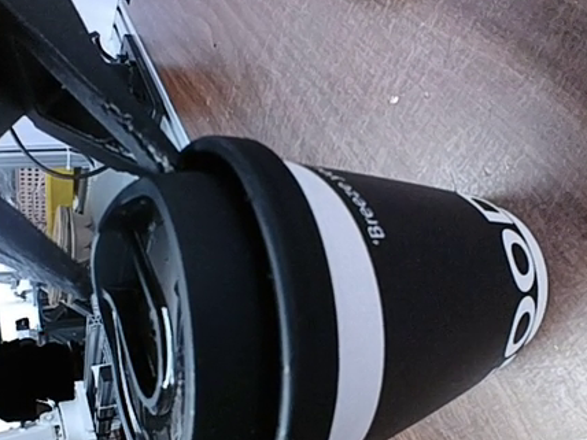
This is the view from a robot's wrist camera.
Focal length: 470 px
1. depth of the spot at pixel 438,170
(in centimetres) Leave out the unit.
18.2
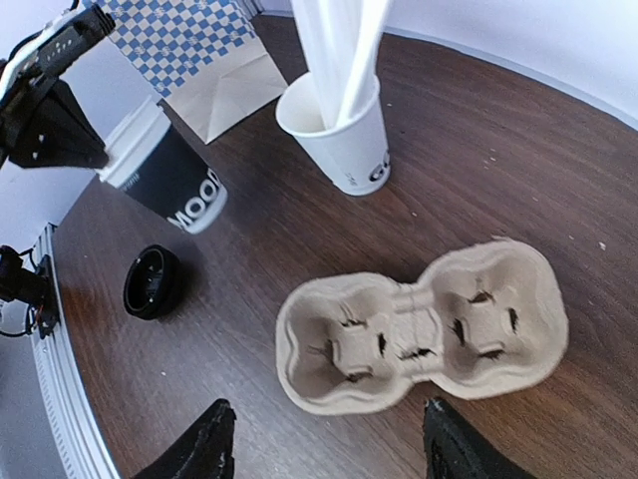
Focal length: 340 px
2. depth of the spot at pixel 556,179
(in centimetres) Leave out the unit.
26.9
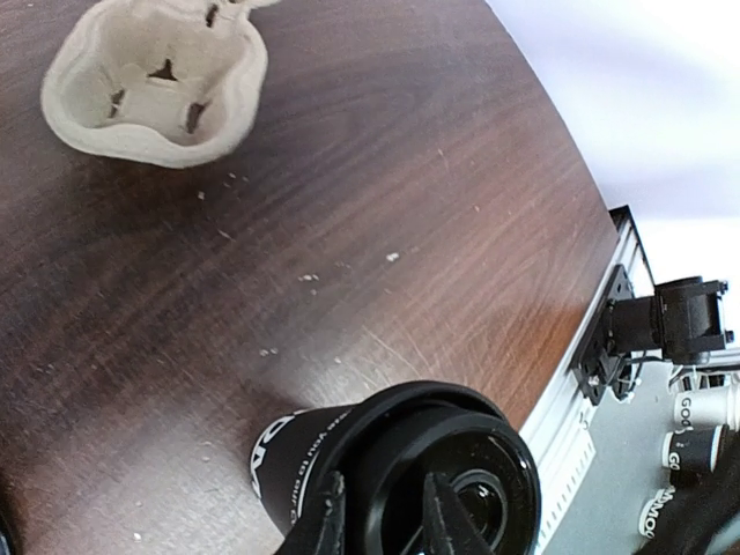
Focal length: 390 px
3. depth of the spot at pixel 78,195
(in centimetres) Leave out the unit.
14.6
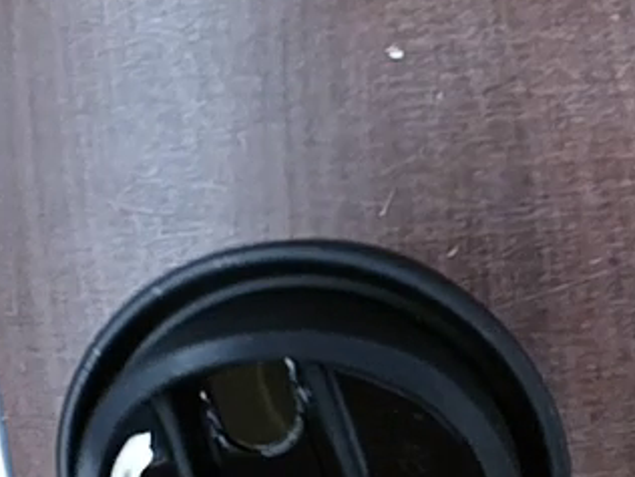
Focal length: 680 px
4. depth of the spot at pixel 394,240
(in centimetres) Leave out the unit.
21.3
